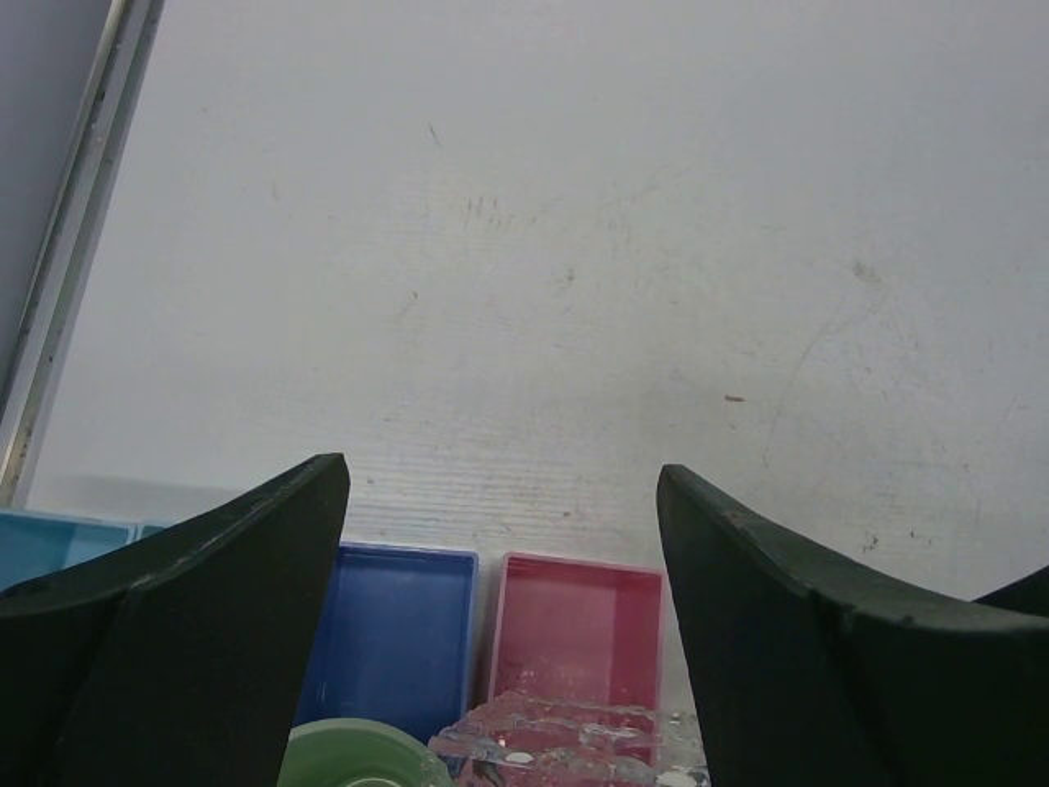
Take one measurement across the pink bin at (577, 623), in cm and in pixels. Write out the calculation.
True span ≈ 8.5 cm
Edge pixels: (497, 625), (659, 642)
Apparent span = √((659 - 497)² + (642 - 625)²) = 163 px
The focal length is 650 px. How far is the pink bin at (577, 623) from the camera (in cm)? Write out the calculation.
Depth = focal length × true span / apparent span = 650 × 8.5 / 163 = 33.9 cm
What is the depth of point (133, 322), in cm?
37.4
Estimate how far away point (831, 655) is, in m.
0.064
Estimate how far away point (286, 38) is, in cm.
43.5
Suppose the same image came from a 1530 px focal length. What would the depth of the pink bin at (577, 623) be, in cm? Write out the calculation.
Depth = focal length × true span / apparent span = 1530 × 8.5 / 163 = 79.8 cm
